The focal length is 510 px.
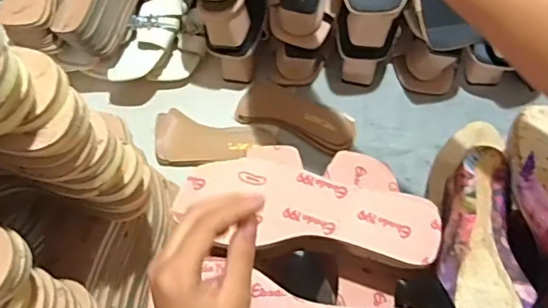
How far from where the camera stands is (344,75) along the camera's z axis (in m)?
0.723

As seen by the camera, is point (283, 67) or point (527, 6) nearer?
point (527, 6)

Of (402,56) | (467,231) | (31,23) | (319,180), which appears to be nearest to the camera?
(467,231)

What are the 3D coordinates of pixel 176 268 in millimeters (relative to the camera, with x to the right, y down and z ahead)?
(-57, 67, 296)

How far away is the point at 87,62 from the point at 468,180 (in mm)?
539

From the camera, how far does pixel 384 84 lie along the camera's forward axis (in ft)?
2.426

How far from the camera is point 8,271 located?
288 millimetres

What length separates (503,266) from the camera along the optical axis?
386 mm

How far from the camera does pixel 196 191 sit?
47.5cm

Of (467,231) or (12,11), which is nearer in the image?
(467,231)

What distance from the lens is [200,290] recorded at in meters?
0.304

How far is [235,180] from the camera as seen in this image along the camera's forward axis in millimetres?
475

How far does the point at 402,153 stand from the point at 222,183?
0.977ft

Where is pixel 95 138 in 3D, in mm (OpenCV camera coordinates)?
(-118, -10, 335)

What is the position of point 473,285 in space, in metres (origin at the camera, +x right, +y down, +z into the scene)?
(0.152, 0.100, 0.385)

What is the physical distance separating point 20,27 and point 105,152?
392mm

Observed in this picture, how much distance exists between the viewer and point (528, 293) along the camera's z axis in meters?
0.372

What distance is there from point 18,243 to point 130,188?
4.23 inches

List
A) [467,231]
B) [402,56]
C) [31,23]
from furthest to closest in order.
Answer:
[402,56] → [31,23] → [467,231]

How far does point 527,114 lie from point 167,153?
439 millimetres

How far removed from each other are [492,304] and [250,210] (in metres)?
0.200

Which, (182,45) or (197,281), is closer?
(197,281)

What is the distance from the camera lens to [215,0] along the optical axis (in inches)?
23.34
